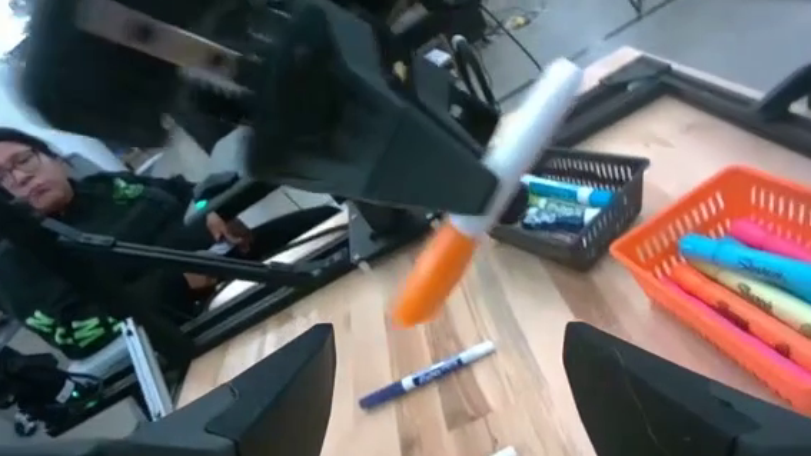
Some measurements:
Relative to the camera, the orange basket near <747, 285> sits at a depth of 303 mm.
Relative to the end effector, the orange basket near <747, 285> falls on the right.
